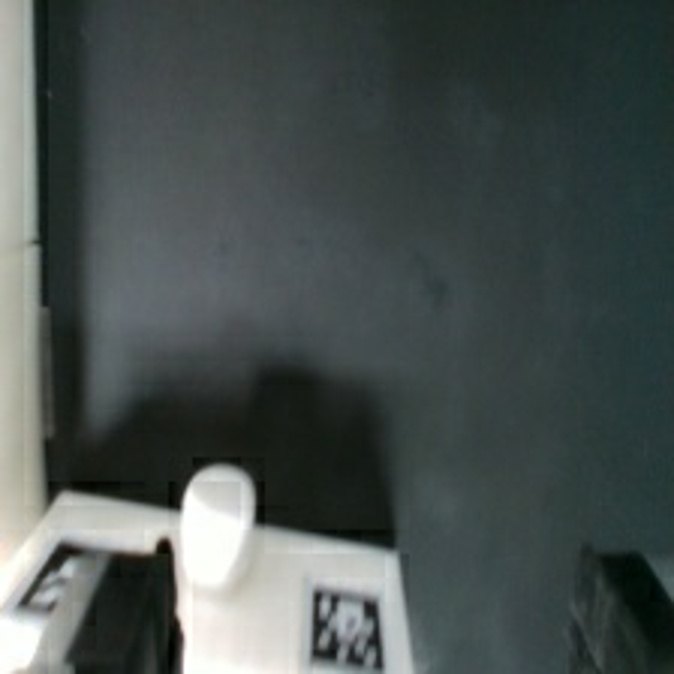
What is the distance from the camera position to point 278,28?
0.138 metres

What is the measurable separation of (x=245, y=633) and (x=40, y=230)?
0.304ft

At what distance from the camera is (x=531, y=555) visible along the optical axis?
0.537 ft

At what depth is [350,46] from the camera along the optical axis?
0.139m

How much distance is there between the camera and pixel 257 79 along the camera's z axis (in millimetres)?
140

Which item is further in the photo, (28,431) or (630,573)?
(28,431)

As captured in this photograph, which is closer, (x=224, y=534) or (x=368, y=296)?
(x=224, y=534)

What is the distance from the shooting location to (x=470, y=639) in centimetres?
16.8

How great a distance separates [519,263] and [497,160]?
0.064 ft

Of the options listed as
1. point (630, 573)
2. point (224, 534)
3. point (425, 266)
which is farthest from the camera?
point (425, 266)

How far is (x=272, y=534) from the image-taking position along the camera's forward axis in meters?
0.159

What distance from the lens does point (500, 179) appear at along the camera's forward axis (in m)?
0.145

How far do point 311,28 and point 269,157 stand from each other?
0.024m

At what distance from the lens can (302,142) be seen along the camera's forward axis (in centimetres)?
14.2

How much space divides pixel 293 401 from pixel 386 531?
0.134 ft

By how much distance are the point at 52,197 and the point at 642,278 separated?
0.182m

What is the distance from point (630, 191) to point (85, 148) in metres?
0.164

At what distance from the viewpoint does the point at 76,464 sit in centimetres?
15.7

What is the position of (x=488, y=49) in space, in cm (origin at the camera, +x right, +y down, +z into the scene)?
(4.3, -4.6, 13.9)

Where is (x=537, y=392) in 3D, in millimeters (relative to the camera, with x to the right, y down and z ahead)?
(63, 11, 155)

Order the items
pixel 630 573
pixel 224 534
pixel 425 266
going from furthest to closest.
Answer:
pixel 425 266
pixel 224 534
pixel 630 573

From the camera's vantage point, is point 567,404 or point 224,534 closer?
point 224,534

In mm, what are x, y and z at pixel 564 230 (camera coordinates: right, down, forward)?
(69, -18, 147)
